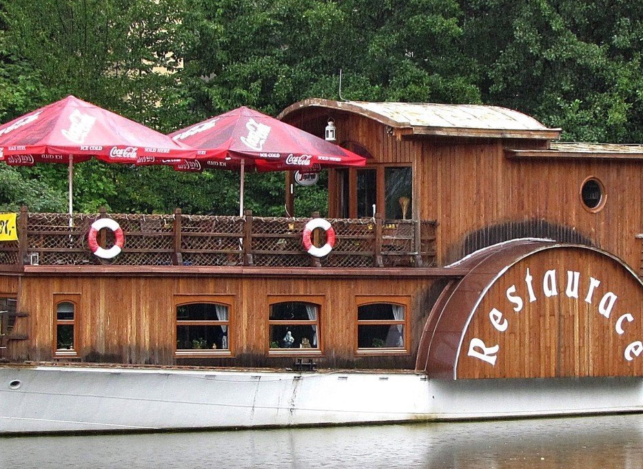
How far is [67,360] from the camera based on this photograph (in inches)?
859

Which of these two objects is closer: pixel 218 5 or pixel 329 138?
pixel 329 138

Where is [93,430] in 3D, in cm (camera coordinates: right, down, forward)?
(-319, 274, 2185)

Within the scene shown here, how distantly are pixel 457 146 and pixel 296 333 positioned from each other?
3899 millimetres

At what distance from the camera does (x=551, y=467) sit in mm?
18893

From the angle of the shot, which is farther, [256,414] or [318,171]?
[318,171]

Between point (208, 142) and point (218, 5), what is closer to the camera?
point (208, 142)

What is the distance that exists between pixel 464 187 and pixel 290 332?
3595mm

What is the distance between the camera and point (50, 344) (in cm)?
2177

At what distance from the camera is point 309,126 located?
2669cm

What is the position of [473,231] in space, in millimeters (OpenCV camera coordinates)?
(2416, -53, 24683)

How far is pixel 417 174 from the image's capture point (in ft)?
80.0

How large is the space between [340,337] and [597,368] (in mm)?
4155

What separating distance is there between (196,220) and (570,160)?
20.7 ft

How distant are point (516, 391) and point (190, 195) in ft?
33.2

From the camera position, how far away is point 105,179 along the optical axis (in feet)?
102

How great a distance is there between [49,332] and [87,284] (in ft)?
2.82

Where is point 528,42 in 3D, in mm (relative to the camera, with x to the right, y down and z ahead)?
(4491, -4171, 33894)

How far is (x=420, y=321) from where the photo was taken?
2427 cm

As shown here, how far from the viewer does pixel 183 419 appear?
73.2 feet

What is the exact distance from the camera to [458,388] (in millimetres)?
23943
